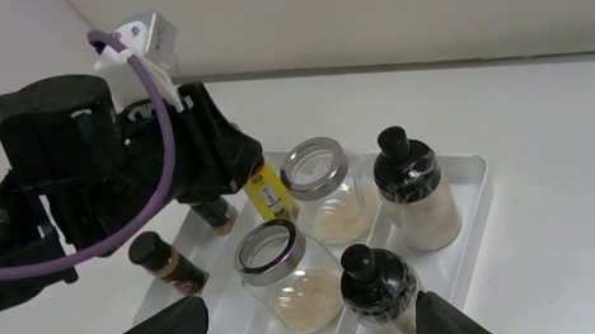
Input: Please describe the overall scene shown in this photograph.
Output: A black robotic arm with a purple cable reaches in from the left over a white surface. Several glass jars with pale contents, along with smaller containers, are gathered in and around a light-coloured tray. Dark gripper parts are also visible along the bottom edge of the image.
Input: From the jaws, how far left or right is the slim yellow bottle at column 268, row 196? Use cm. Format: JSON Positive means right.
Output: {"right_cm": -5.5}
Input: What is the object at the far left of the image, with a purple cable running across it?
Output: It is a black robotic arm with a gripper.
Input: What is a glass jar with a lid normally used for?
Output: It is normally used for storing dry goods or other foodstuffs.
Input: What is the Euclidean distance from the gripper fingertips to the small black-capped spice bottle at column 163, row 258? Use cm. Format: JSON
Output: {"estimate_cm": 42.6}
